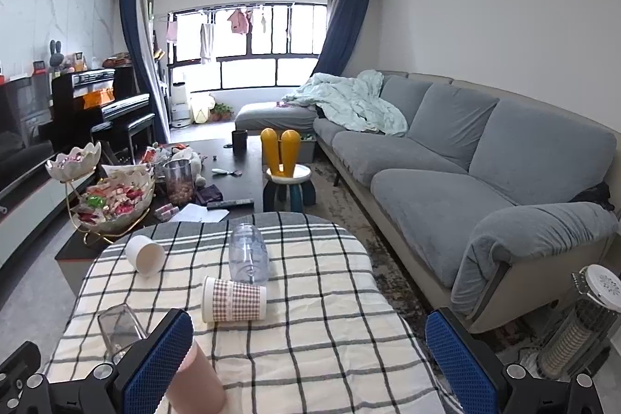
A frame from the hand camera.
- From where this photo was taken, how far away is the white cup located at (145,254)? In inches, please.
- Around 18.2 inches.
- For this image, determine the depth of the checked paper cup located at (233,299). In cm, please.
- Around 38.5 centimeters.
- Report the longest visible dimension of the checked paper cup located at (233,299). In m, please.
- Around 0.093 meters.
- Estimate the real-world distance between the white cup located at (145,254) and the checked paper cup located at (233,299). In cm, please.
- Around 21.4 centimeters.
